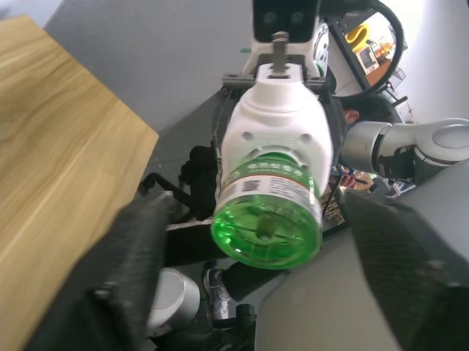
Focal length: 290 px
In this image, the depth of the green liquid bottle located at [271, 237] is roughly 10.4 centimetres.
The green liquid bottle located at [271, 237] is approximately 3.6 centimetres in width.
